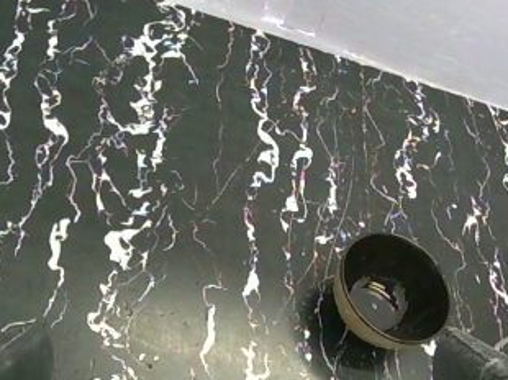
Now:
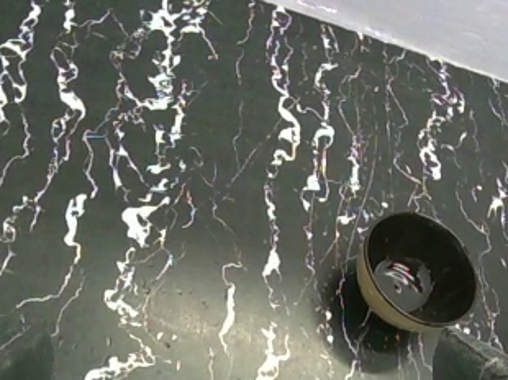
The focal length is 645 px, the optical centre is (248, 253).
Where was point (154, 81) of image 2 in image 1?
[136, 106]
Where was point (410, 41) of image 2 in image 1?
[386, 63]
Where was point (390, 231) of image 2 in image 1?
[366, 251]
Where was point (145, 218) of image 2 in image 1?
[127, 241]
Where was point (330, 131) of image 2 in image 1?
[308, 153]
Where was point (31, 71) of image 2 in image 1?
[15, 98]
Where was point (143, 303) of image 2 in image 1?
[125, 325]
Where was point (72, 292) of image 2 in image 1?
[56, 315]
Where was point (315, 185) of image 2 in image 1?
[293, 206]
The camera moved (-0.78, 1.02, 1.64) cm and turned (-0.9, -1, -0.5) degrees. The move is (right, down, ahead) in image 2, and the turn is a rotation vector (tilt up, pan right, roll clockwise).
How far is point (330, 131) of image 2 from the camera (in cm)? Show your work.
Match in image 1: (308, 153)
Lens distortion: small
Without the rotation = (308, 153) rotated by (0.9, 1, 0.5) degrees = (320, 143)
Disparity in y = 143 − 131 = 12 px
Pixels from centre = 143 − 253 = -110 px
Depth = (focal length × move down − pixels from centre × move ahead) / disparity = (645 × 1.02 − (-110) × 1.64) / 12 = (657.9 − (-180.4)) / 12 = 838.3 / 12 = 69.9 cm
